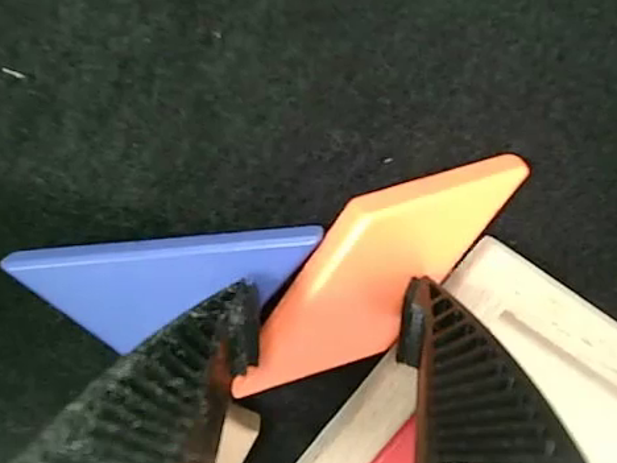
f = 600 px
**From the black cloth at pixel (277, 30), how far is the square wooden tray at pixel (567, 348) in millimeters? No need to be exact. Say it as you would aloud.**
ninety millimetres

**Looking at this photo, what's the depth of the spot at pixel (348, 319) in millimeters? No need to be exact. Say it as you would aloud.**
one hundred thirty millimetres

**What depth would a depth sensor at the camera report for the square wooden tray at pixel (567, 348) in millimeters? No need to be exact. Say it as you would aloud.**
one hundred thirty-one millimetres

